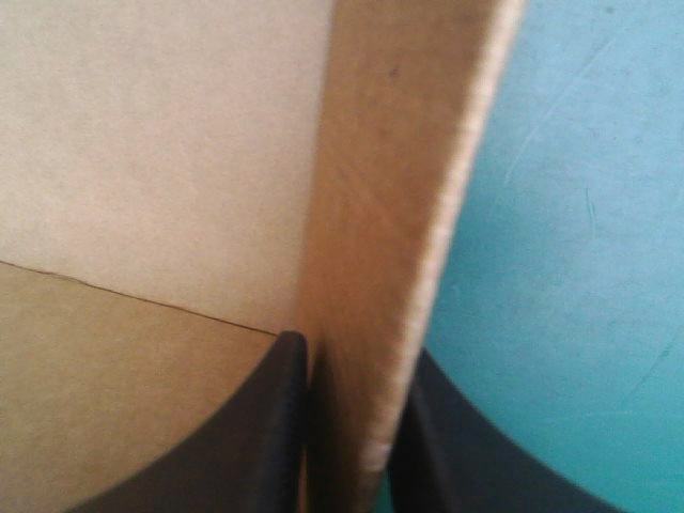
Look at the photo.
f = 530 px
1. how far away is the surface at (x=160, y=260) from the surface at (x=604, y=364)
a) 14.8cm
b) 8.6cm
a)
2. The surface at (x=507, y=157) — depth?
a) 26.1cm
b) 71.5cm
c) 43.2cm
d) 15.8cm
d)
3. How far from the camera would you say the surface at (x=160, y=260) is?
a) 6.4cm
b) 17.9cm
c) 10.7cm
b)
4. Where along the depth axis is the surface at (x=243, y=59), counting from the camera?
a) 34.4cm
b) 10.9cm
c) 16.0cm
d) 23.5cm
c)
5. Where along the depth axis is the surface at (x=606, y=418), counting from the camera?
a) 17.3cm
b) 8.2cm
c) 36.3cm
a)
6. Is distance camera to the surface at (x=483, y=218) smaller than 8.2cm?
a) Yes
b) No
b)
